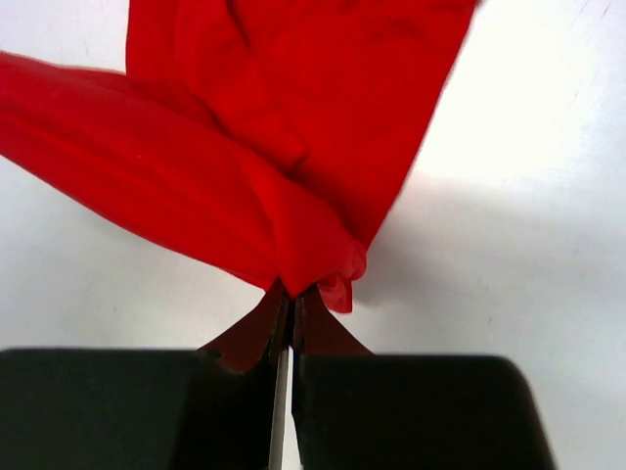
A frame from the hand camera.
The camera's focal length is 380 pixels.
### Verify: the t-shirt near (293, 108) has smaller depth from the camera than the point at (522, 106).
Nope.

